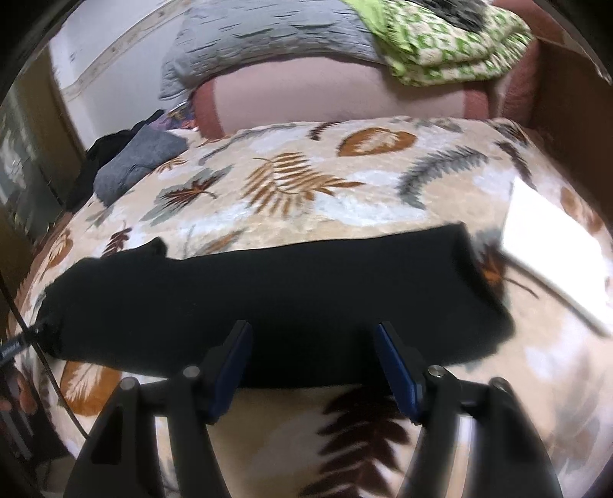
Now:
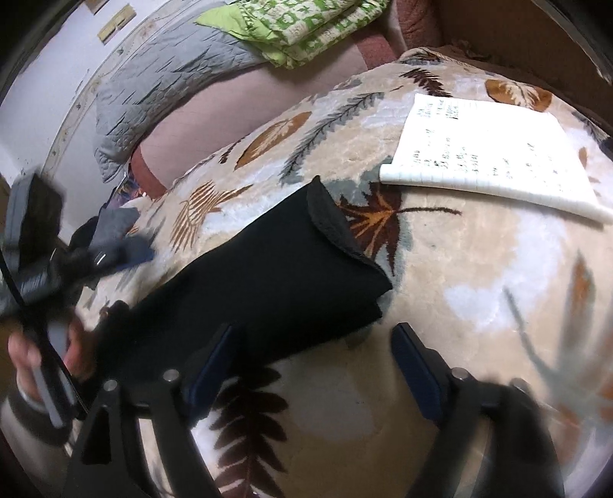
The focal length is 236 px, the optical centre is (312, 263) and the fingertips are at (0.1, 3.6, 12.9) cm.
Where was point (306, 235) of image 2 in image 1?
[451, 269]
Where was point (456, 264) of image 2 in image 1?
[532, 331]
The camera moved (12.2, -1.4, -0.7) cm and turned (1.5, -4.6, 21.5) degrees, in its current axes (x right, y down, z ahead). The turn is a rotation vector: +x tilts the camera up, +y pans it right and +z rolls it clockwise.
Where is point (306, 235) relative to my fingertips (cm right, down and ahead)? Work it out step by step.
In image 1: (451, 269)
Lens distortion: too large to triangulate
Depth by eye ≈ 15.0 cm
Right of the camera = (x - centre x) × depth / focal length = (306 - 312) × 15.0 / 236 = -0.4 cm
Down from the camera = (y - centre y) × depth / focal length = (235 - 263) × 15.0 / 236 = -1.8 cm
From the fingertips = (right, down, depth) - fingertips = (-0.4, -1.8, 15.0) - (0.1, 3.6, 12.9) = (-0.5, -5.4, 2.1) cm
Between the fingers? no
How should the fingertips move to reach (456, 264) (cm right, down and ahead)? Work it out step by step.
In image 1: (532, 331)
Lens distortion: too large to triangulate
Depth by eye ≈ 11.7 cm
Right of the camera ≈ 8.3 cm
Down from the camera ≈ 0.1 cm
From the fingertips = (right, down, depth) - fingertips = (8.3, 0.1, 11.7) - (0.1, 3.6, 12.9) = (8.2, -3.5, -1.2) cm
Between the fingers? no
